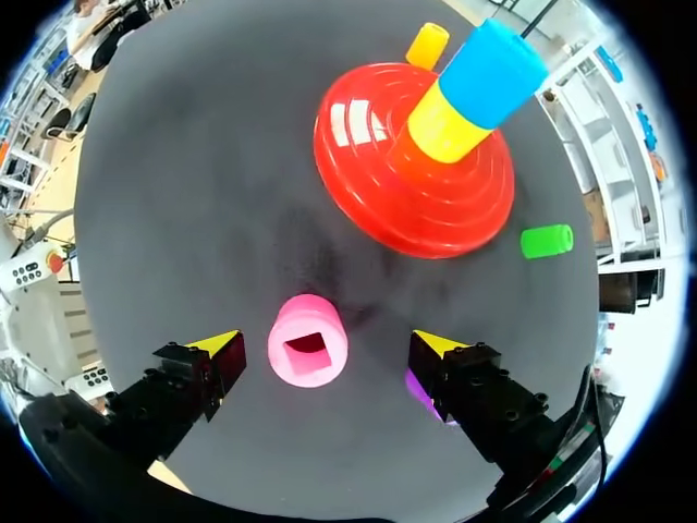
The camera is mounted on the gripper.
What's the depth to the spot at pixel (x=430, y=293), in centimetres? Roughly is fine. roughly 15 cm
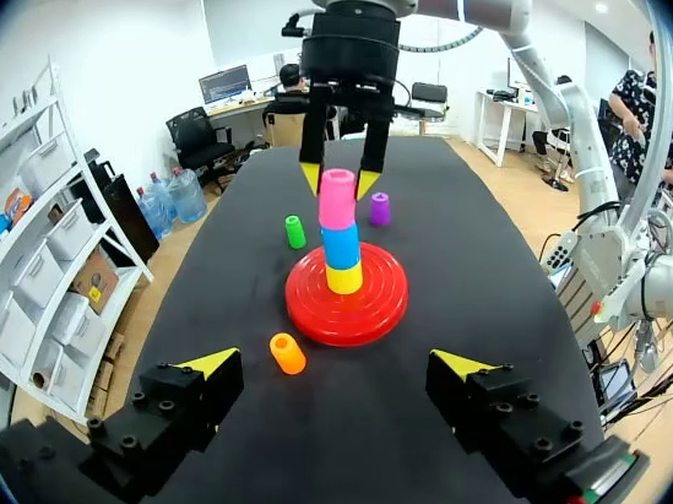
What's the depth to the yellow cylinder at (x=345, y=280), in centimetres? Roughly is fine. roughly 32 cm
